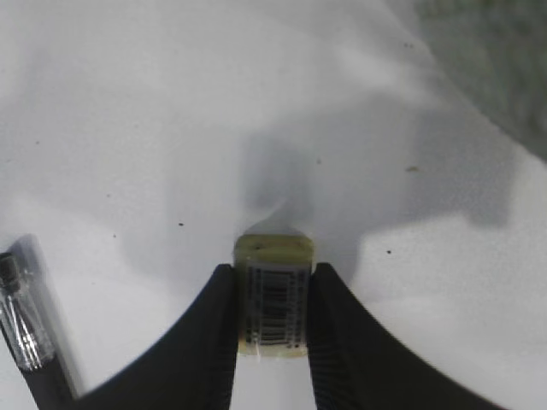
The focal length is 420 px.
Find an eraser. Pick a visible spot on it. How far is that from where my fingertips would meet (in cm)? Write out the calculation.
Where the fingertips would meet: pixel (271, 276), depth ≈ 12.1 cm
Eraser: pixel (273, 295), depth ≈ 11.0 cm
Ahead = object depth - fingertip depth = 11.0 - 12.1 = -1.1 cm
Right of the fingertips ≈ 0.1 cm
Down from the fingertips ≈ 0.3 cm
Straight-line distance = sqrt(ahead^2 + right^2 + down^2) = sqrt((-1.1)^2 + 0.1^2 + 0.3^2) = 1.1 cm
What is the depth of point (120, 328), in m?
0.13
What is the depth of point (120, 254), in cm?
12.4
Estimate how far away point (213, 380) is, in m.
0.07
